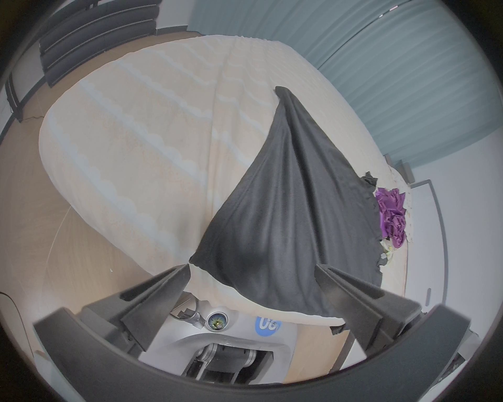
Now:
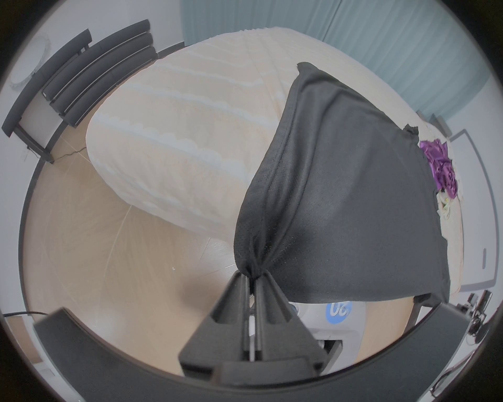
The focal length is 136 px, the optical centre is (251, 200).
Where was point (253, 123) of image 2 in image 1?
[179, 171]
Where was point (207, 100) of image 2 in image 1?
[143, 130]
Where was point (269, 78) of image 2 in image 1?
[226, 108]
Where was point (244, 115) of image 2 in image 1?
[173, 159]
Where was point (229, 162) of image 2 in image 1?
[142, 217]
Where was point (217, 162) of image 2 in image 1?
[131, 215]
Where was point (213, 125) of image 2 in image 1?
[137, 168]
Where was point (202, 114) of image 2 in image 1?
[131, 150]
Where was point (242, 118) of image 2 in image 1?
[169, 162]
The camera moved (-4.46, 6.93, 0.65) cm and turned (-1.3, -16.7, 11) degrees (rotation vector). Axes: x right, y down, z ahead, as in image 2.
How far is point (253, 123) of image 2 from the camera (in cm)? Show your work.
Match in image 1: (179, 171)
Lens distortion: too large to triangulate
Depth ~ 15.2 cm
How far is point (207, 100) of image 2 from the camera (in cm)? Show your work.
Match in image 1: (143, 130)
Lens distortion: too large to triangulate
Depth ~ 15.4 cm
